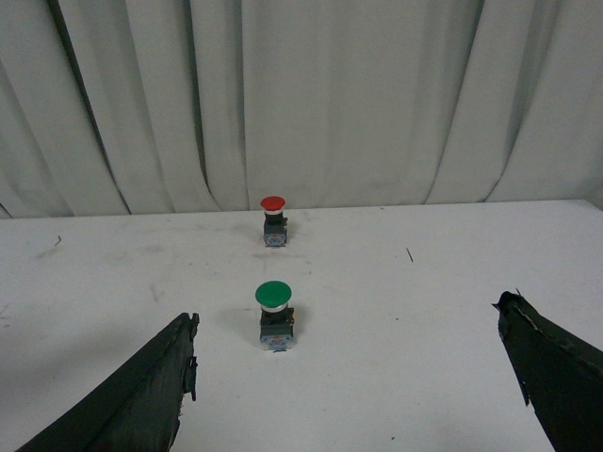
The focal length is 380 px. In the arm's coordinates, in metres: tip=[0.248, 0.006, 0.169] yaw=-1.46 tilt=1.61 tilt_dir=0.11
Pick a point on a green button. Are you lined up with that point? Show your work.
Green button: at (274, 315)
Going straight down, the gripper lands: below the picture
Error right in the picture ≈ -0.044 m
Error up in the picture ≈ 0.230 m
Picture right, in the arm's axes = (cos(yaw), sin(yaw)) = (cos(-1.46), sin(-1.46)) = (0.111, -0.994)
Picture up, in the arm's axes = (-sin(yaw), cos(yaw)) = (0.994, 0.111)
Move = error right × picture right + error up × picture up = -0.044 × (0.111, -0.994) + 0.230 × (0.994, 0.111) = (0.224, 0.069) m
New position = tip + move = (0.248, 0.006) + (0.224, 0.069) = (0.472, 0.075) m
Distance to move = √(0.224² + 0.069²) = 0.234 m
Lined up (within 0.02 m)? 0.234 ≥ 0.02, so no
